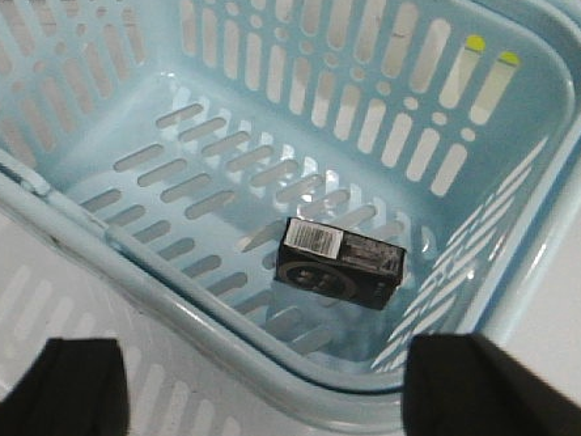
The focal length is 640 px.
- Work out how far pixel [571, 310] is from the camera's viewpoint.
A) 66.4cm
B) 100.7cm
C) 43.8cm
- C
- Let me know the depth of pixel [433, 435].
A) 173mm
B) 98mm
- B
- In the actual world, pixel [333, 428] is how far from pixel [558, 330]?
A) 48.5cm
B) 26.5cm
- B
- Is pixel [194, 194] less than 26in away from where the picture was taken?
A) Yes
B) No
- A
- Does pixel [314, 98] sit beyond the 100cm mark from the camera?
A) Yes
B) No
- B
